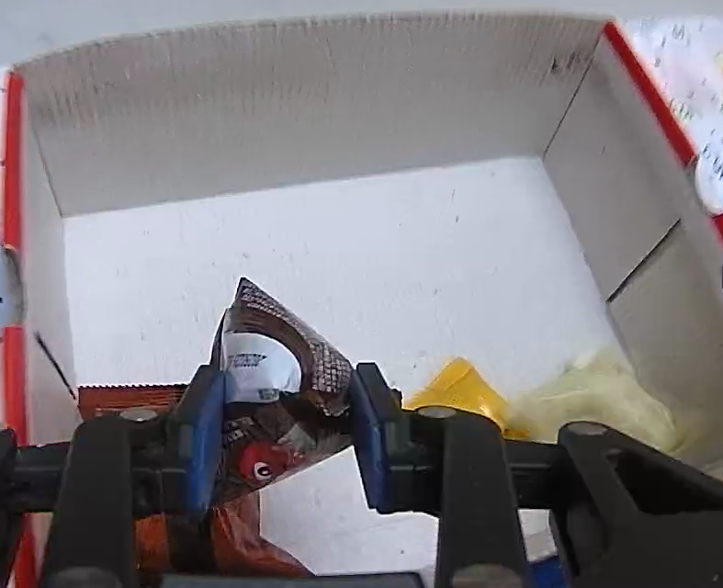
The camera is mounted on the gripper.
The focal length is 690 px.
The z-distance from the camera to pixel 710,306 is 0.277 metres.
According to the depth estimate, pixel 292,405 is 0.145 metres from the camera.
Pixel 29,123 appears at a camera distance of 0.259 metres.
